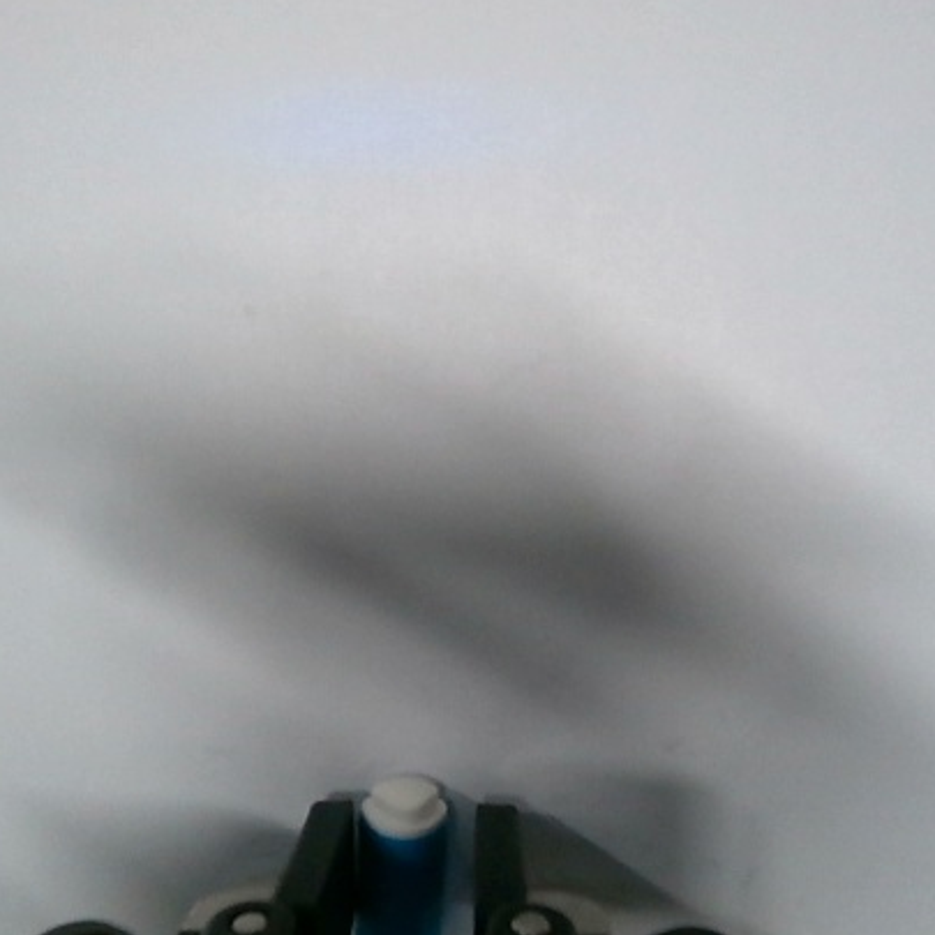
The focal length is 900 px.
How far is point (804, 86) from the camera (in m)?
0.142
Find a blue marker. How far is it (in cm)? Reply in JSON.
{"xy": [395, 901], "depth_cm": 15.2}
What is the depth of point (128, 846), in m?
0.168
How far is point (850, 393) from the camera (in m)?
0.149
